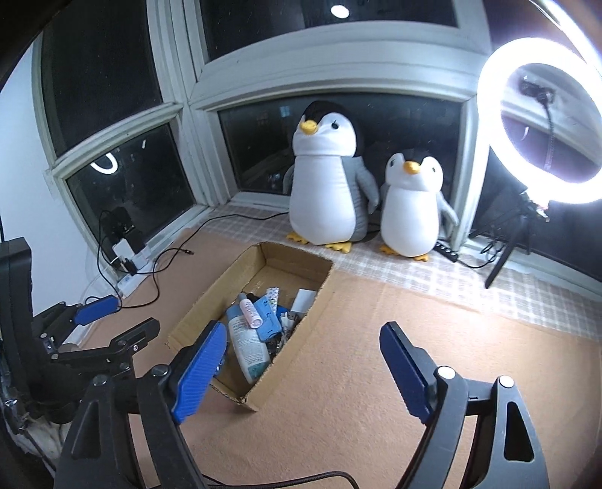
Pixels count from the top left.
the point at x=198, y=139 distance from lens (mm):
590
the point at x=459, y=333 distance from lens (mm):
302
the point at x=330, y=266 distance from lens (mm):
381
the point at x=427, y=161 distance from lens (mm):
327
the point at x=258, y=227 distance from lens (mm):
606
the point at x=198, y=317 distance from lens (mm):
352
